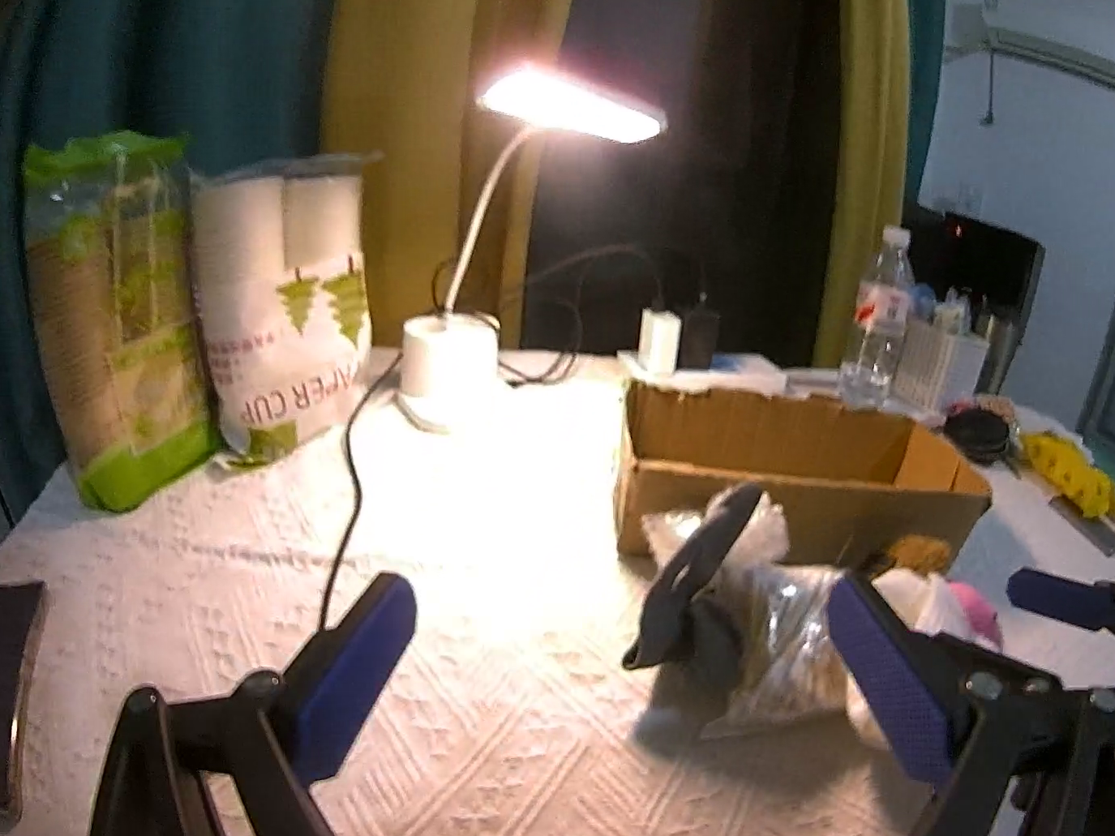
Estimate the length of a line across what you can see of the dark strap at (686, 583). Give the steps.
Actual size ≈ 8.3 cm
Edges: (648, 667), (728, 492)
Size in the image = √((728 - 648)² + (667 - 492)²) = 192 px
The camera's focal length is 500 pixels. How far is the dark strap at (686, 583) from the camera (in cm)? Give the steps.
Distance from the camera = focal length · actual size / size in the image = 500 · 8.3 / 192 = 21.6 cm
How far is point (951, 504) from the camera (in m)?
0.269
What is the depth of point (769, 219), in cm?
109.0
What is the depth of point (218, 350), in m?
0.265
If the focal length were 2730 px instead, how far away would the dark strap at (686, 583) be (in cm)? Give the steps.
Distance from the camera = focal length · actual size / size in the image = 2730 · 8.3 / 192 = 118.0 cm
